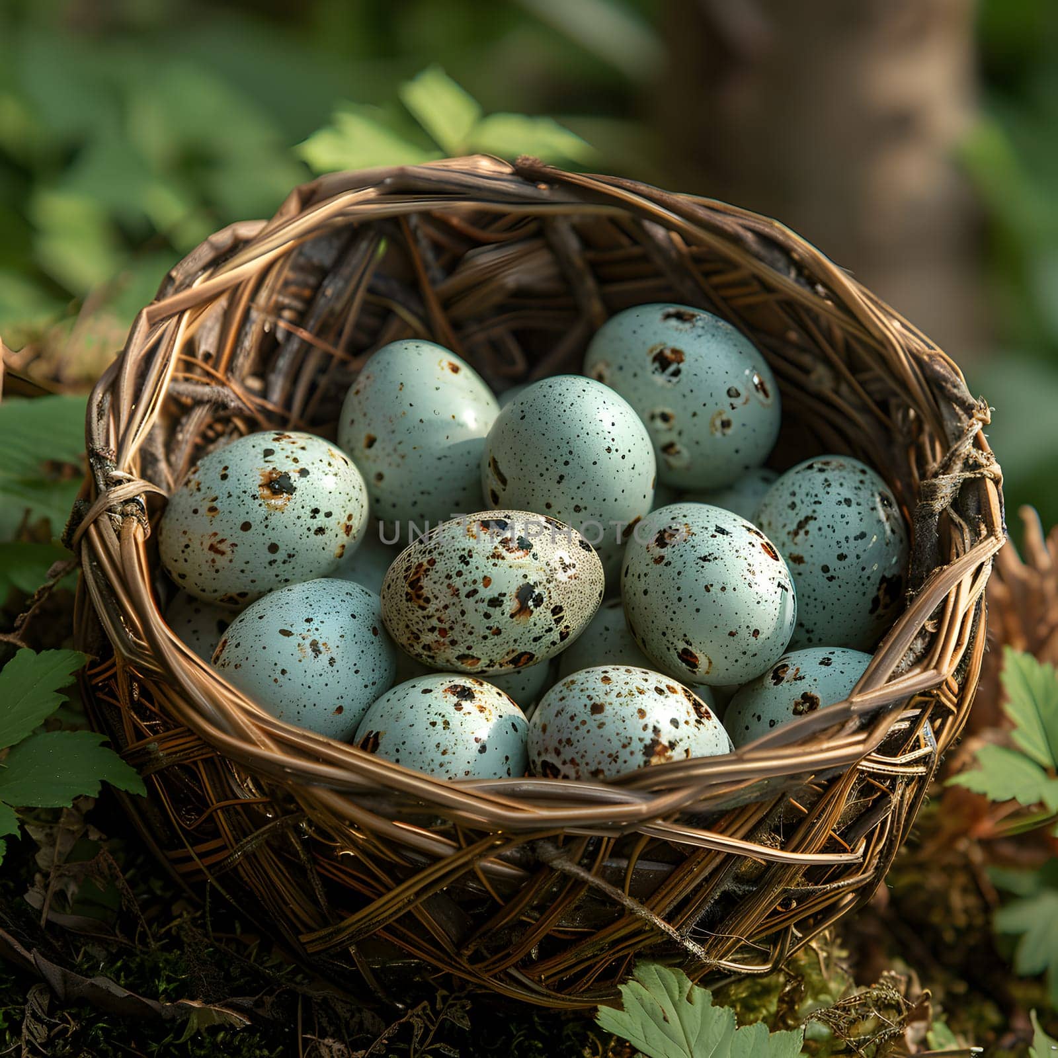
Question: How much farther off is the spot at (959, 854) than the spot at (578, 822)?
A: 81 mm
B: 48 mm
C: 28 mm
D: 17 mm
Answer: A

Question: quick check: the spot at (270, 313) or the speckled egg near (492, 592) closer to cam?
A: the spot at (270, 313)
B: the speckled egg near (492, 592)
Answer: B

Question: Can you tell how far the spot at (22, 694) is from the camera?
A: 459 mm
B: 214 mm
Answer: B

